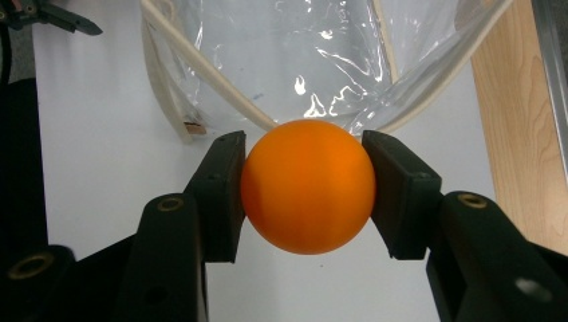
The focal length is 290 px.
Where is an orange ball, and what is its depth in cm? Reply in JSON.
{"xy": [307, 184], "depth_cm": 8.3}
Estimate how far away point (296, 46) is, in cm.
33.3
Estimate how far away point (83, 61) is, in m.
0.33
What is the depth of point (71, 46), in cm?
33.2
